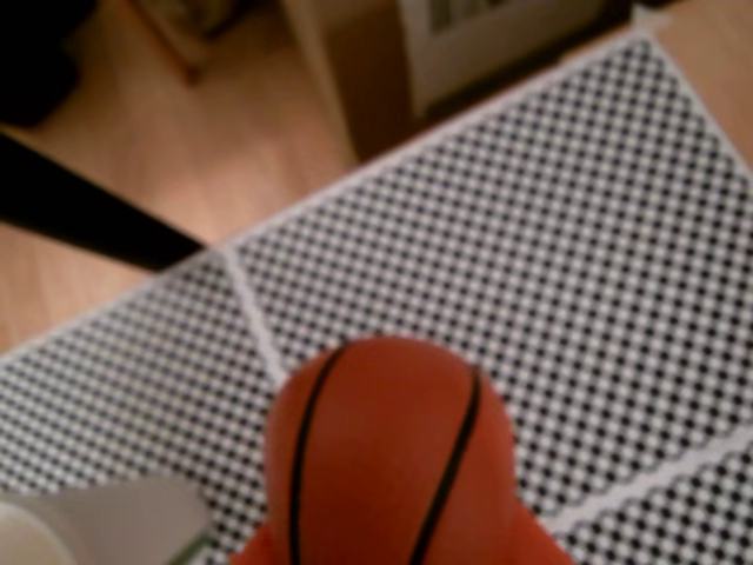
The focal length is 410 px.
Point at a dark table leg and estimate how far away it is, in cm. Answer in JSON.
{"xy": [48, 200], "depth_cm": 16.2}
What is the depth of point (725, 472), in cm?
20.2
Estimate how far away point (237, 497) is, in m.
0.23
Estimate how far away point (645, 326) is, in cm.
21.7
